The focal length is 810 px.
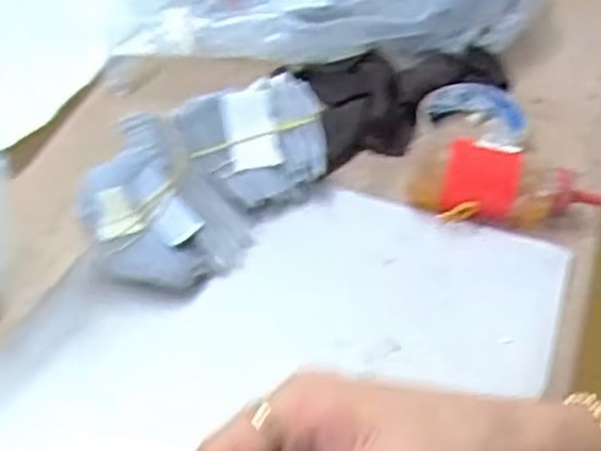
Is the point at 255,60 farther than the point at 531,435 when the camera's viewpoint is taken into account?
Yes

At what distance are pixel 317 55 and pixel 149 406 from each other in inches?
13.08

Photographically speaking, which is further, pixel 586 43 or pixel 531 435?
pixel 586 43

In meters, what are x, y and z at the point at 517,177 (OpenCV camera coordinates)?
(0.148, -0.033, 0.548)

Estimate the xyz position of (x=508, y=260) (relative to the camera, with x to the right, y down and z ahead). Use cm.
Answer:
(14.1, 2.3, 54.2)

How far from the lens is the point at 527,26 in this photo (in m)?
0.718

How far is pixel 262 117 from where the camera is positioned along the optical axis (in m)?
0.561

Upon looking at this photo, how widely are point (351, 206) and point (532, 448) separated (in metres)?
0.311

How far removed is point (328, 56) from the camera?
690 mm

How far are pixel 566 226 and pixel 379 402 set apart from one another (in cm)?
34.0

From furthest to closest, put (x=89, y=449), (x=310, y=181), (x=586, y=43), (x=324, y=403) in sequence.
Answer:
1. (x=586, y=43)
2. (x=310, y=181)
3. (x=89, y=449)
4. (x=324, y=403)

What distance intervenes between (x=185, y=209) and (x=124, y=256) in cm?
5.0

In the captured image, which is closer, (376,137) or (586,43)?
(376,137)

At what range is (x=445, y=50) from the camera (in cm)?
68.2

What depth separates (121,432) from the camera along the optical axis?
0.500 m

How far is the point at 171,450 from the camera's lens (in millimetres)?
508

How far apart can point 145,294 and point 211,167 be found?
0.104 meters

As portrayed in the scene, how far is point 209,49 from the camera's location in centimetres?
65.0

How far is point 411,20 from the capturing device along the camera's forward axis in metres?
0.644

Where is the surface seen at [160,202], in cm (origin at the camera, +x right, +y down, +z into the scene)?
(-8.5, -1.4, 49.3)

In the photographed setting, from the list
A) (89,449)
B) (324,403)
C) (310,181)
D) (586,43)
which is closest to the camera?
(324,403)

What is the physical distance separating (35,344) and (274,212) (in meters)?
0.178

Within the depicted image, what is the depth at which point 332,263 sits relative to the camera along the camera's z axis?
21.28 inches
